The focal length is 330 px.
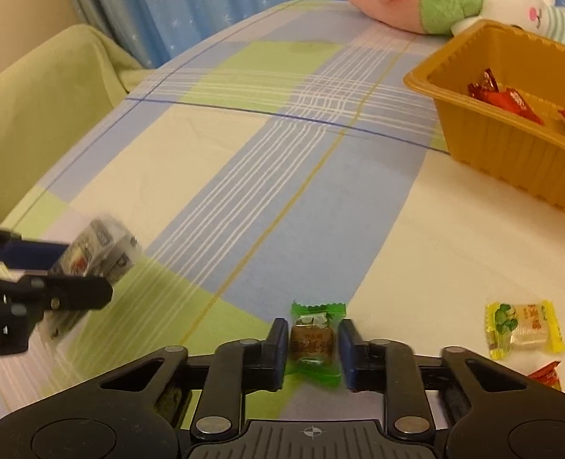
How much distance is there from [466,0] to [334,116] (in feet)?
0.841

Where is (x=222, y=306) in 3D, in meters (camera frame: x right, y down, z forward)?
(-0.036, 0.045, 0.195)

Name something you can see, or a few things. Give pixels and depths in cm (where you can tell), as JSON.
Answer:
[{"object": "yellow candy", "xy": [524, 329], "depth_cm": 13.3}, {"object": "orange tray", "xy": [540, 164], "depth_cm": 16.1}, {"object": "pale green cover", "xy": [28, 114]}, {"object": "green-wrapped candy", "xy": [314, 343], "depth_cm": 12.9}]

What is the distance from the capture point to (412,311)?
0.168 metres

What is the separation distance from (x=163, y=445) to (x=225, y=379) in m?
0.026

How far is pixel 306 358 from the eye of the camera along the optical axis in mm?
128

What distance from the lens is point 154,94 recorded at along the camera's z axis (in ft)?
1.378

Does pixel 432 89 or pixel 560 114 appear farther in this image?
pixel 560 114

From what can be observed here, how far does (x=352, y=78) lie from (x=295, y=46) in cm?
14.0

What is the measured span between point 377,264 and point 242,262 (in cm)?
8.3

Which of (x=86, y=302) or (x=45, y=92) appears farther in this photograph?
(x=45, y=92)

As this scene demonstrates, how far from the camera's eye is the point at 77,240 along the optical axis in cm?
17.6

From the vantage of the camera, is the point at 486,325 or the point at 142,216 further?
the point at 142,216

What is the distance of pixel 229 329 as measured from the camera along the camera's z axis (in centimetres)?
18.5

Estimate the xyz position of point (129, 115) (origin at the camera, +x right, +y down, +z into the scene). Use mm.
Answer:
(-203, -151, 399)

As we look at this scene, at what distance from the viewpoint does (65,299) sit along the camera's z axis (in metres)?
0.137

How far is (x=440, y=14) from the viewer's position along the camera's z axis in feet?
1.068

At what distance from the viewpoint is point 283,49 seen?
1.386 ft
